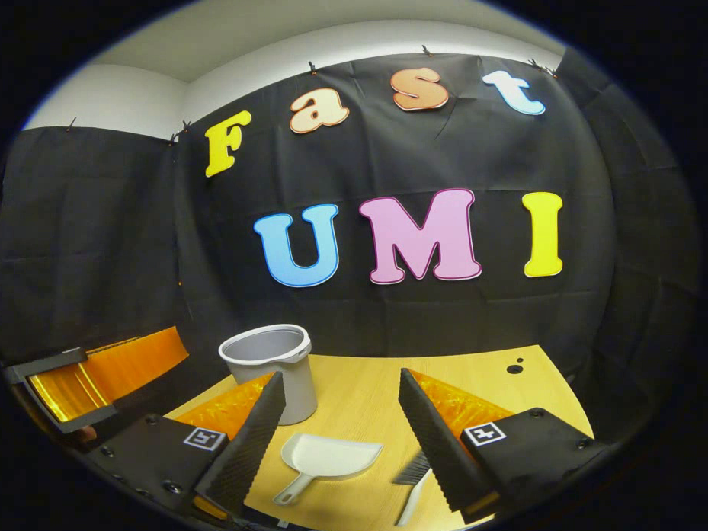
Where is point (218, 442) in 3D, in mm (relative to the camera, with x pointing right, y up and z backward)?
(-46, -70, -53)

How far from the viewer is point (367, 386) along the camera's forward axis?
0.56 m

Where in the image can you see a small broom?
(415, 478)

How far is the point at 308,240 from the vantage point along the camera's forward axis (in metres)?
0.65

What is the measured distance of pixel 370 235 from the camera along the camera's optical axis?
0.60 meters

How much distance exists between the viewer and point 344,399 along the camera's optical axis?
0.52 metres

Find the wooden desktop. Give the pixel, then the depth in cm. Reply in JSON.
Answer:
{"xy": [368, 389], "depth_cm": 55.2}

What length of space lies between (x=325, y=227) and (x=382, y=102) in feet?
1.34

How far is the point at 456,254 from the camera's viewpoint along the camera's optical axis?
551mm

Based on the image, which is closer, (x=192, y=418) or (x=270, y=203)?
(x=192, y=418)

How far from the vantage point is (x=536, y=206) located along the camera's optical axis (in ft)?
1.50

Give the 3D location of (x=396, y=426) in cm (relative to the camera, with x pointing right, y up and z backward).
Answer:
(9.7, -37.2, -39.4)

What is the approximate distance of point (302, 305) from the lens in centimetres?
71.7

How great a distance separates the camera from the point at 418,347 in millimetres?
657

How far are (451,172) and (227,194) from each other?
66.5 centimetres

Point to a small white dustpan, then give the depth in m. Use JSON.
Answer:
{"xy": [328, 459], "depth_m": 0.300}

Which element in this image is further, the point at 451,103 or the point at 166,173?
the point at 166,173

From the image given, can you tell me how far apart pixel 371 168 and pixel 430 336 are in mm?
525

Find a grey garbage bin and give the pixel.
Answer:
(274, 363)

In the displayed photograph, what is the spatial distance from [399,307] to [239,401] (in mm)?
573
